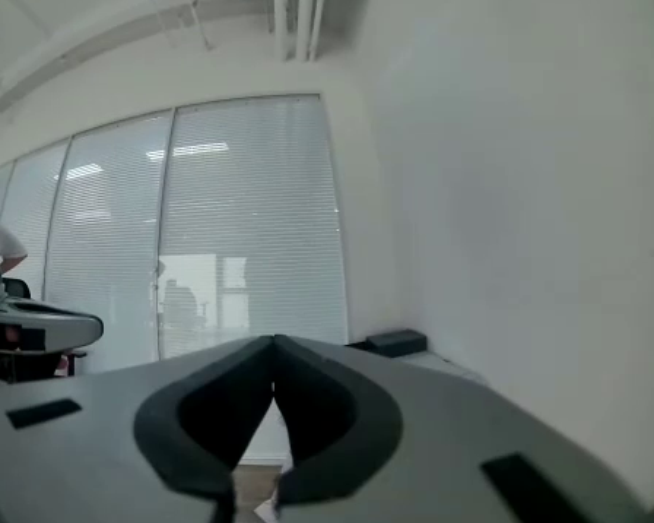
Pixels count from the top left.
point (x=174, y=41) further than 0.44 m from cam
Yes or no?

yes

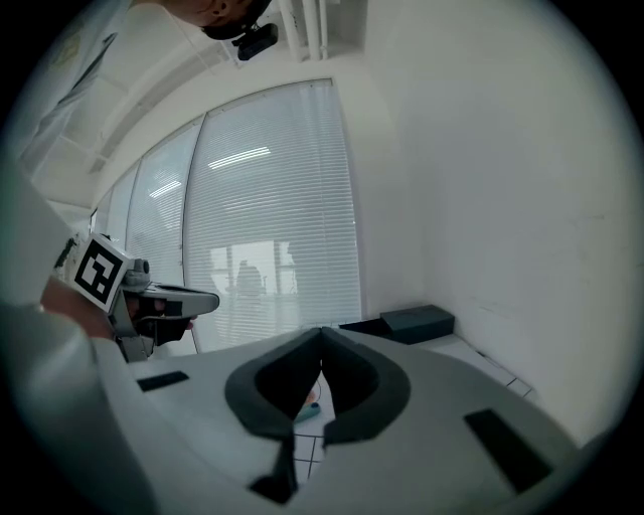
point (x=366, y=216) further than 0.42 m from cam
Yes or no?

yes

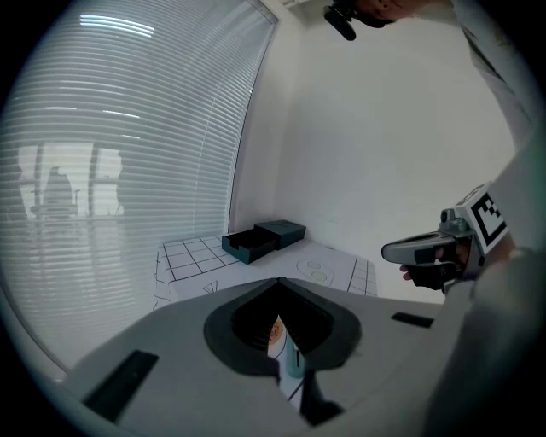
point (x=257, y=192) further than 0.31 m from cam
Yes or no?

yes

